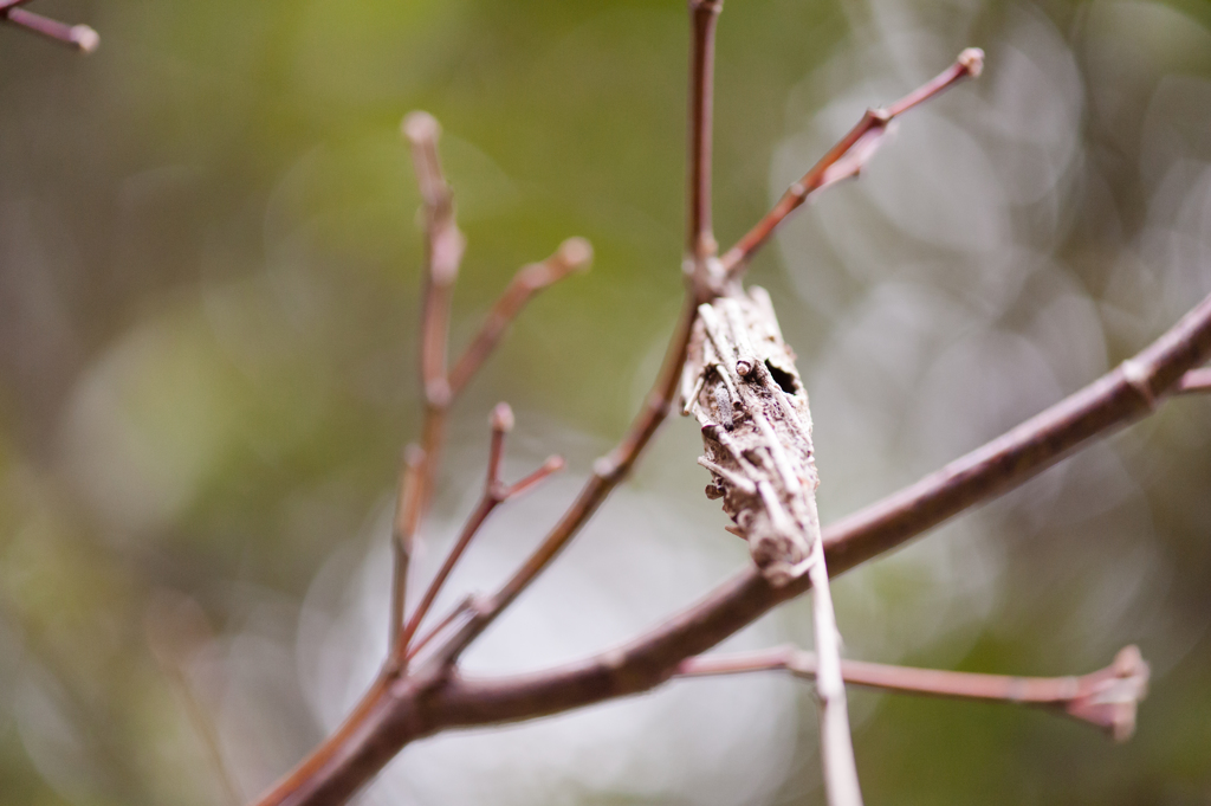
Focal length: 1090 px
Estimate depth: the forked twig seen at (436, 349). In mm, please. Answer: 158mm
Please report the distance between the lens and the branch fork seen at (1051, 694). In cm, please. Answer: 13.9cm
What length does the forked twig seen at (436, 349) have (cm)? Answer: 7.6cm
